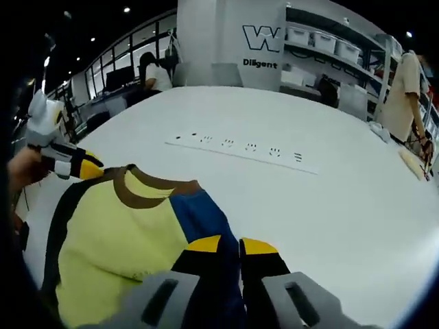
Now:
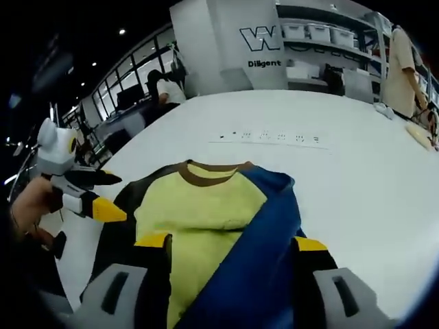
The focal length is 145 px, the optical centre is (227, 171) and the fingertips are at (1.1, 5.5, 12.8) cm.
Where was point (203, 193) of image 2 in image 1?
[127, 218]
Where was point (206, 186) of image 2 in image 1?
[133, 207]
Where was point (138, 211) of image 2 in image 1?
[69, 223]
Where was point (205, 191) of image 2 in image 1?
[129, 215]
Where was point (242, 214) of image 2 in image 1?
[157, 263]
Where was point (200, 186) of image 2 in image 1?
[128, 205]
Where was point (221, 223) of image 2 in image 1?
[131, 271]
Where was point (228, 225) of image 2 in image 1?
[140, 275]
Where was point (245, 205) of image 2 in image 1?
[163, 250]
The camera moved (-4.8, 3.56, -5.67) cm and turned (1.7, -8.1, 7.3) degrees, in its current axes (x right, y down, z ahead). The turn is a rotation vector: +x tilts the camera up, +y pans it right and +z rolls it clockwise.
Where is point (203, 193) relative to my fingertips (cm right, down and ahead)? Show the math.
Same point in image 1: (127, 218)
Lens distortion: too large to triangulate
Depth ≈ 21.2 cm
Right of the camera = (x - centre x) · depth / focal length = (203 - 227) · 21.2 / 145 = -3.5 cm
Down from the camera = (y - centre y) · depth / focal length = (193 - 171) · 21.2 / 145 = 3.2 cm
Offset = (right, down, depth) - fingertips = (-3.5, 3.2, 21.2) - (1.1, 5.5, 12.8) = (-4.6, -2.3, 8.4) cm
Between the fingers? no
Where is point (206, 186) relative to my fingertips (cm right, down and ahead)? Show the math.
Same point in image 1: (133, 207)
Lens distortion: too large to triangulate
Depth ≈ 22.5 cm
Right of the camera ≈ -3.4 cm
Down from the camera ≈ 2.2 cm
Offset = (right, down, depth) - fingertips = (-3.4, 2.2, 22.5) - (1.1, 5.5, 12.8) = (-4.5, -3.3, 9.7) cm
Between the fingers? no
